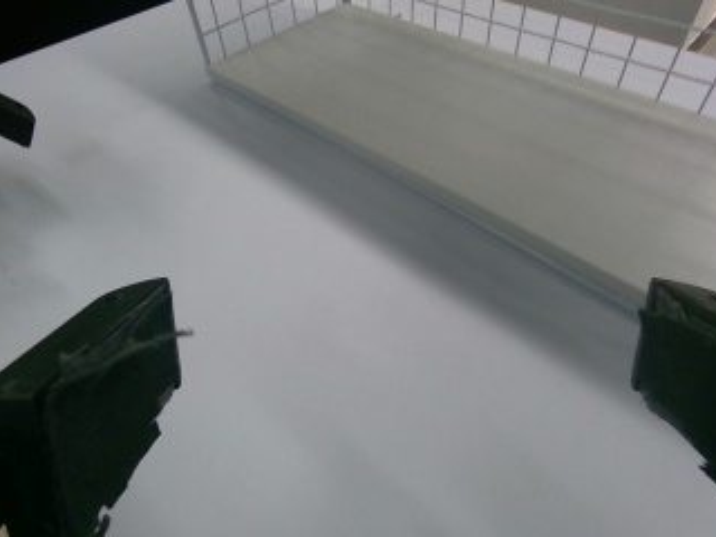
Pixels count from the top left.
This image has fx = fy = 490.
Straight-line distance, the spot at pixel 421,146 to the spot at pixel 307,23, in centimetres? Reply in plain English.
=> The distance of the spot at pixel 421,146 from the spot at pixel 307,23 is about 20.7 cm.
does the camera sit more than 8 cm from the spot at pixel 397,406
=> Yes.
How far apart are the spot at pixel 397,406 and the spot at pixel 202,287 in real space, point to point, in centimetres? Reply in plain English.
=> The distance from the spot at pixel 397,406 to the spot at pixel 202,287 is 11.8 cm.
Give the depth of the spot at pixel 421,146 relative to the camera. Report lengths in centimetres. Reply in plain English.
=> The depth of the spot at pixel 421,146 is 28.8 cm.
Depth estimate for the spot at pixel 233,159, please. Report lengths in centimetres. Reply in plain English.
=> The spot at pixel 233,159 has a depth from the camera of 31.9 cm.
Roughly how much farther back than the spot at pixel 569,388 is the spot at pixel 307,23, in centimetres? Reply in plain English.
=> The depth gap between the spot at pixel 569,388 and the farther spot at pixel 307,23 is 21.8 cm.
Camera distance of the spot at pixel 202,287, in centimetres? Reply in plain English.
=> The depth of the spot at pixel 202,287 is 25.0 cm.
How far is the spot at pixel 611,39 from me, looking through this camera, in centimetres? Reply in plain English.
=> The range from the camera to the spot at pixel 611,39 is 38.5 cm.
